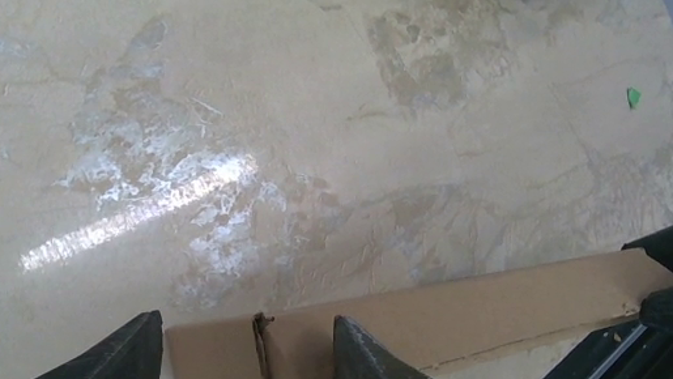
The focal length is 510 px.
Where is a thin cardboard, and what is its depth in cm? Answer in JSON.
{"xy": [267, 362], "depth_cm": 15.5}
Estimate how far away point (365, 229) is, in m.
0.335
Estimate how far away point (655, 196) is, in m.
0.471
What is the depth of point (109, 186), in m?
0.273
